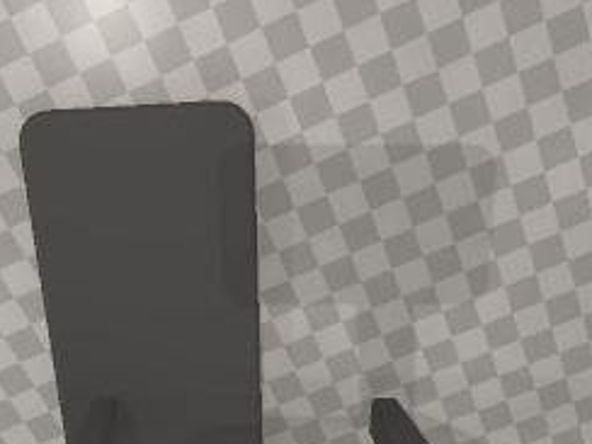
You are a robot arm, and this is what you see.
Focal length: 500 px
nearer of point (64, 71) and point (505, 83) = point (64, 71)
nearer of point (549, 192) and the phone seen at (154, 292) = the phone seen at (154, 292)
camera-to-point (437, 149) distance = 0.165 meters
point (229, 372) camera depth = 0.161 meters
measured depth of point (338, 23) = 0.151 meters
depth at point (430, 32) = 0.157 meters
